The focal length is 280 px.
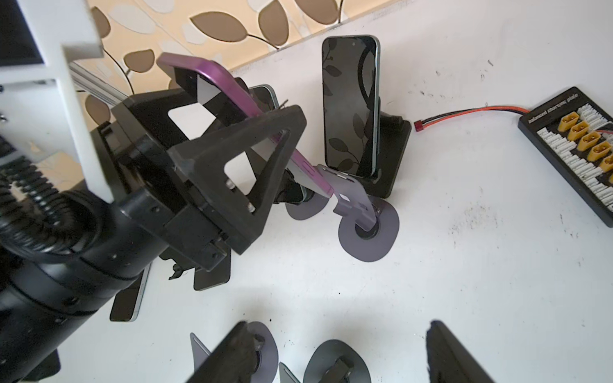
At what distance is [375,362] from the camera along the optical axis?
1.022ft

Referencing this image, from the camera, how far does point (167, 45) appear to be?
0.632 metres

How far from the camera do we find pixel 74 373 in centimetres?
56.9

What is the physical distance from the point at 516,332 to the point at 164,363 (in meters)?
0.491

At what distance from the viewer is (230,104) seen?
0.551ft

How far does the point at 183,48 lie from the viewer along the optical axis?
63.6 centimetres

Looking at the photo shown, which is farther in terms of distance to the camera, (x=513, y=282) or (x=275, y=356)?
(x=275, y=356)

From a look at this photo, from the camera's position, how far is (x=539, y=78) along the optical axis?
31.6cm

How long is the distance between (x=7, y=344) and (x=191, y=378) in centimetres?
13.5

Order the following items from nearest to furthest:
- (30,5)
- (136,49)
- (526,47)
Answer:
(30,5), (526,47), (136,49)

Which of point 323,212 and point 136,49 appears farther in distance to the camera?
point 136,49

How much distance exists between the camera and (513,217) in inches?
11.22

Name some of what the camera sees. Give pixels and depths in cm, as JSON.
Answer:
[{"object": "grey phone stand", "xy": [369, 229], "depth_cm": 35.5}]

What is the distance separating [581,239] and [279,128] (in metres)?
0.314

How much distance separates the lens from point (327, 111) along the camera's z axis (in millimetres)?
321

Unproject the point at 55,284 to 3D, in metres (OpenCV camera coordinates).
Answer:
(-0.120, 0.042, 0.149)

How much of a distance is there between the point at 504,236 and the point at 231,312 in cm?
38.4

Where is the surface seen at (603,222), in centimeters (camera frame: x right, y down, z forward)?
(29.5, 2.9, 24.4)
